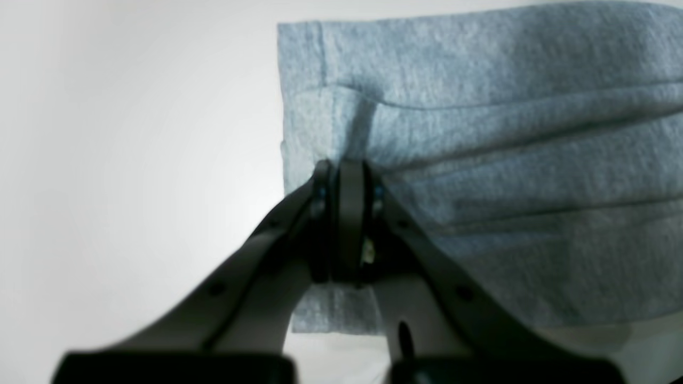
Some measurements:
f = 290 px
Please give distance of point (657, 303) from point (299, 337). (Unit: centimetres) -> 18.7 centimetres
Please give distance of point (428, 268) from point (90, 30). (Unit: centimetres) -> 24.3 centimetres
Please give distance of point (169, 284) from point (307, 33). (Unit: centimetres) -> 17.6 centimetres
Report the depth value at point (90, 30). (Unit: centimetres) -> 17.8 centimetres
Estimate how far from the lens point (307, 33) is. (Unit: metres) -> 0.141 metres
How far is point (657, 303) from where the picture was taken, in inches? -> 5.3 inches
